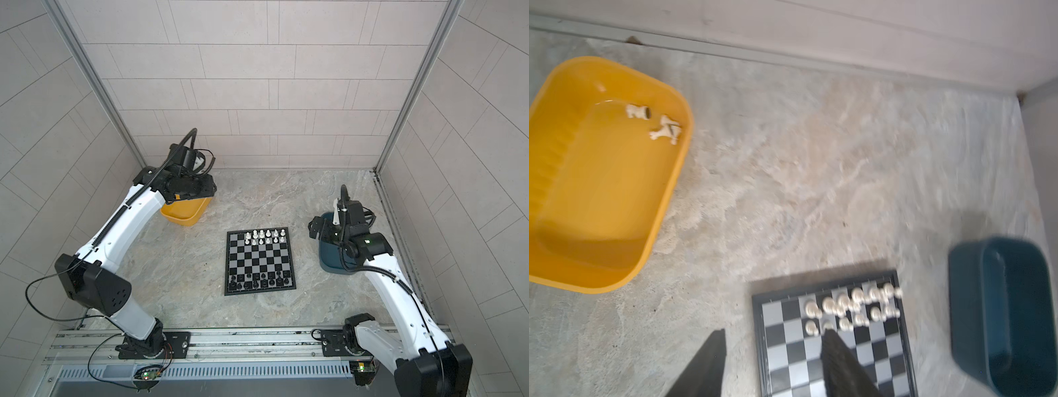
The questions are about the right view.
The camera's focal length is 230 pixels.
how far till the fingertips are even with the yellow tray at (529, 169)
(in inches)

Looks like 7.8 inches.

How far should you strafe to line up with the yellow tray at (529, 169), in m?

0.281 metres to the left, approximately.

